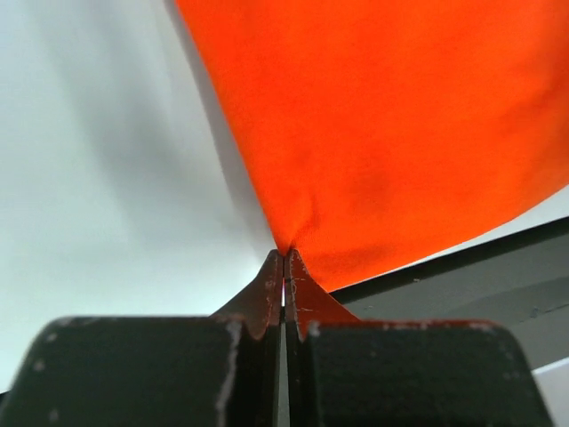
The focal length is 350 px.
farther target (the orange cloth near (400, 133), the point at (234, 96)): the orange cloth near (400, 133)
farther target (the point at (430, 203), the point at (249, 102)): the point at (430, 203)
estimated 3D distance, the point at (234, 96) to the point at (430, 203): 0.11 m
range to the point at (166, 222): 0.15 m
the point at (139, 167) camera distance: 0.14 m
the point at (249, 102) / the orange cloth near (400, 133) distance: 0.07 m
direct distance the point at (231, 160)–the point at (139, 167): 0.04 m
